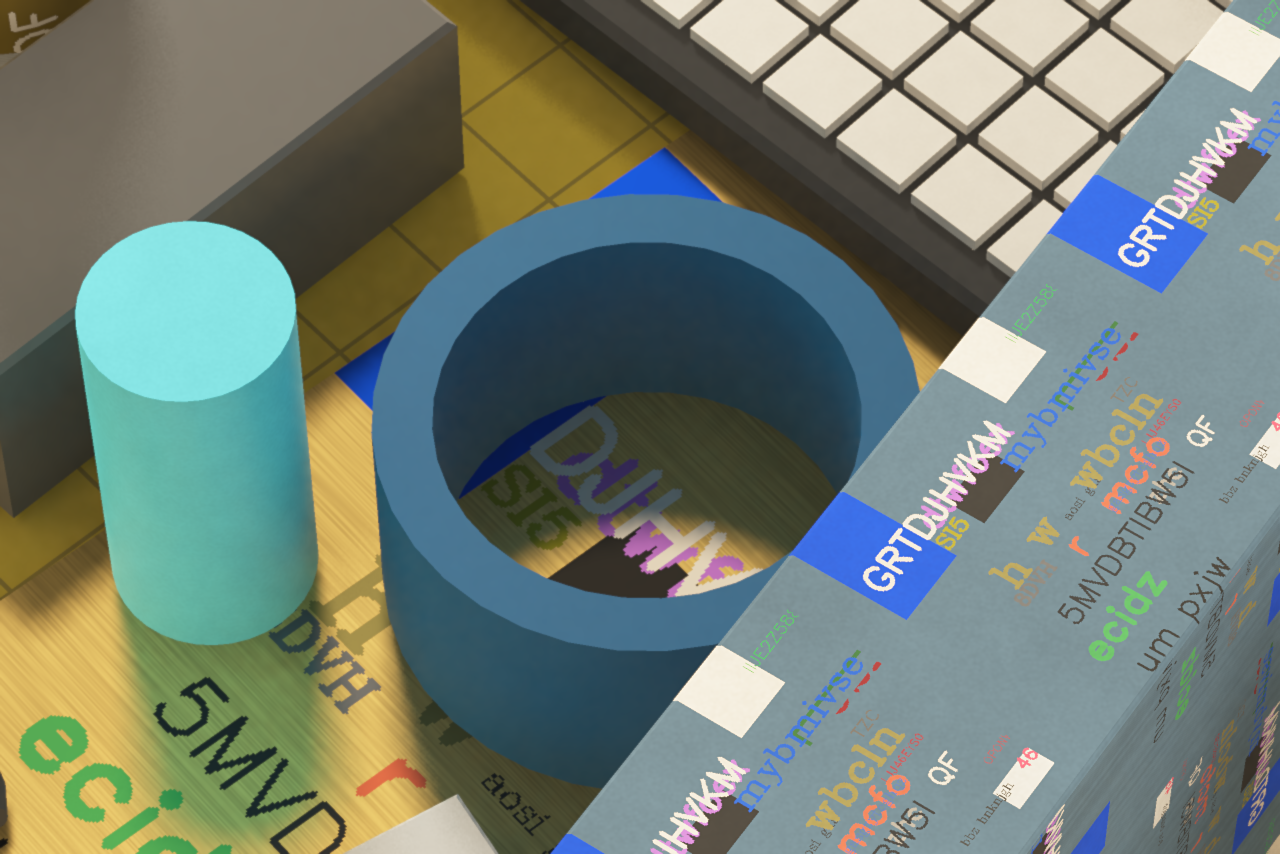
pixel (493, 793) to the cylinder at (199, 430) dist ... 9.1 centimeters
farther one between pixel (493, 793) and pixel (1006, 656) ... pixel (493, 793)
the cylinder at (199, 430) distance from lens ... 101.6 centimeters
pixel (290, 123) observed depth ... 108.4 centimeters
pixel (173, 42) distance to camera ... 109.5 centimeters
